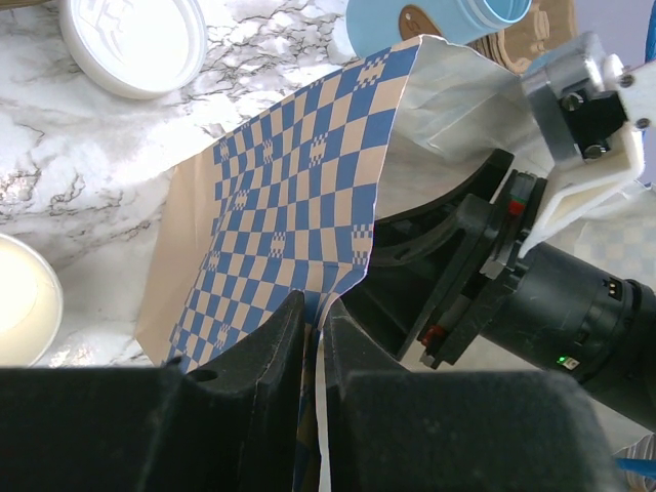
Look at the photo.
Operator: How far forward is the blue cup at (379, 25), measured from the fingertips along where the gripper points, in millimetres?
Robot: 360 millimetres
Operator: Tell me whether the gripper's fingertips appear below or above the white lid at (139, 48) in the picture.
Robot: below
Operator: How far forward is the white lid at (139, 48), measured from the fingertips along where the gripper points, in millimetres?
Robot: 217 millimetres
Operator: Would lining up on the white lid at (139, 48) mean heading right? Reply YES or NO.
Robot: NO
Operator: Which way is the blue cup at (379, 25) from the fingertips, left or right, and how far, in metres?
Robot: right 0.057 metres
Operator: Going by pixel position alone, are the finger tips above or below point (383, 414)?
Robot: above
